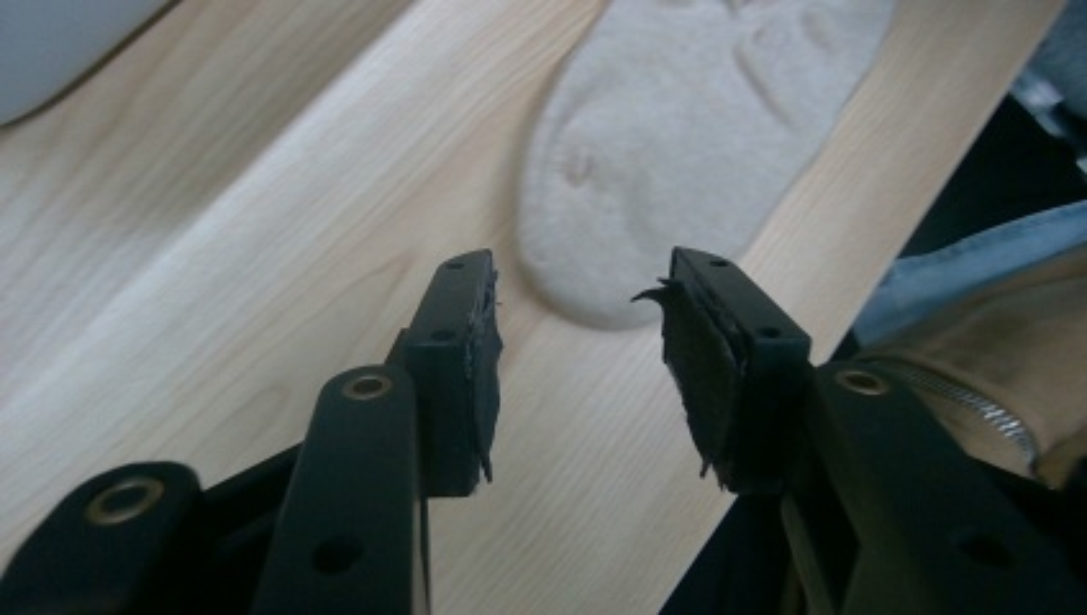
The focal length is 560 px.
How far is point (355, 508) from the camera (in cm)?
5.6
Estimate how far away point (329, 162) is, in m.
0.160
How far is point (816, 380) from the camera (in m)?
0.075
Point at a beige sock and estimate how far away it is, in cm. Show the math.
Pixel: (708, 83)
Opposite edges: (580, 48), (780, 195)
Apparent size = sqrt((780 - 580)^2 + (195 - 48)^2) = 248 px
True size ≈ 8.3 cm
Distance = focal length * true size / apparent size = 560 * 8.3 / 248 = 18.7 cm
